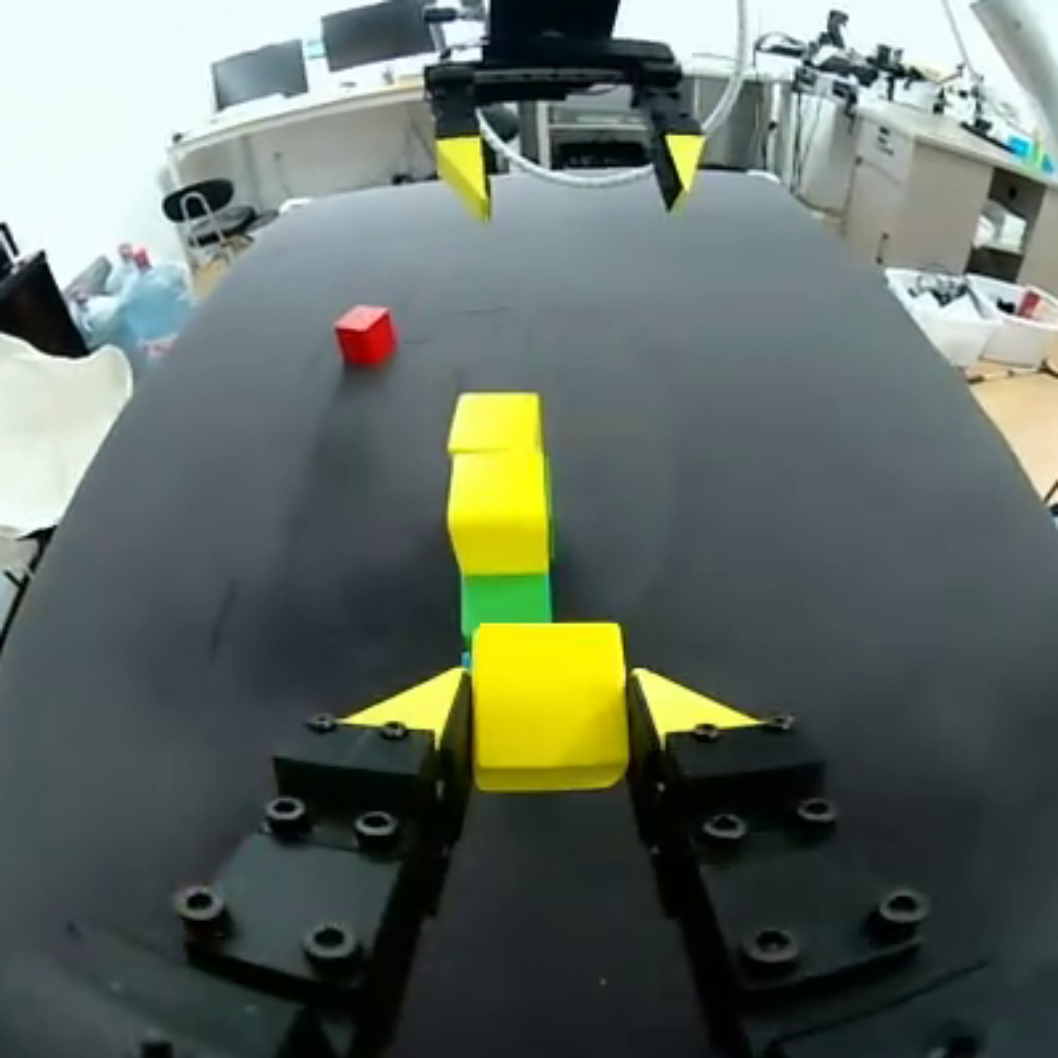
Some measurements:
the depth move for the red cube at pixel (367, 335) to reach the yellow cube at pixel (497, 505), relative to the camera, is closer
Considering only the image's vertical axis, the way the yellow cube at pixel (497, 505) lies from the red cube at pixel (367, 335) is down.
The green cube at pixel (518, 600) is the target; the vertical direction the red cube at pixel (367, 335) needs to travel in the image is down.
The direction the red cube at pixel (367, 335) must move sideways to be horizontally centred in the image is right.
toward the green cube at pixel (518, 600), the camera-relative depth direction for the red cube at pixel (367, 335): closer
